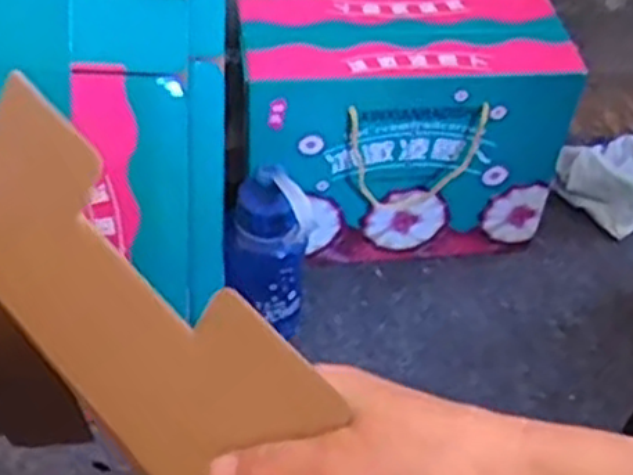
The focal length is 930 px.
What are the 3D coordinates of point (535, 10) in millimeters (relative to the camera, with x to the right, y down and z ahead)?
(238, -248, 1001)

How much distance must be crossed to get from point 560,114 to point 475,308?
0.24 m

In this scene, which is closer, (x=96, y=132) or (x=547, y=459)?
(x=547, y=459)

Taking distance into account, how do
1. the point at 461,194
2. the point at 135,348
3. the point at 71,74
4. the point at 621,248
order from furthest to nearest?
the point at 621,248
the point at 461,194
the point at 71,74
the point at 135,348

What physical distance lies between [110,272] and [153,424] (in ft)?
0.21

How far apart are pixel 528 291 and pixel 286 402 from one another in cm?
77.3

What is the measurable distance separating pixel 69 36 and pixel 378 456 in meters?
0.57

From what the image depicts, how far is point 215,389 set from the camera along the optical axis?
1.196 feet

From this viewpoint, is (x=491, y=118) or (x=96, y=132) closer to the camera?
(x=96, y=132)

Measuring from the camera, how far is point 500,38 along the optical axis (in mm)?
948

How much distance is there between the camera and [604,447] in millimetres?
321

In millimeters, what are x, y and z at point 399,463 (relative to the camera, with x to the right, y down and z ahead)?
(29, 78, 322)

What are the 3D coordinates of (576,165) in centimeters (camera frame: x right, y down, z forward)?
(33.3, -9.2, 117.4)

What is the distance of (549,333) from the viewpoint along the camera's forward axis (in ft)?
3.38

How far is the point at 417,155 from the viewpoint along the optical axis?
38.26 inches

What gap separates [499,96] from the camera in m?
0.92

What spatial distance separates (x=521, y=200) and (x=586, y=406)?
9.48 inches

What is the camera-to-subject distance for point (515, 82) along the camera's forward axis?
2.954 ft

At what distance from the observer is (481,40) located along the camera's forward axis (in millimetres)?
943

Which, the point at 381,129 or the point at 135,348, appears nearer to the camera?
the point at 135,348

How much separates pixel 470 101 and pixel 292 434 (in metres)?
0.63

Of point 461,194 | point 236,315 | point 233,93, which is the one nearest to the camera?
point 236,315

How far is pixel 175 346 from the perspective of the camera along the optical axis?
0.37 meters
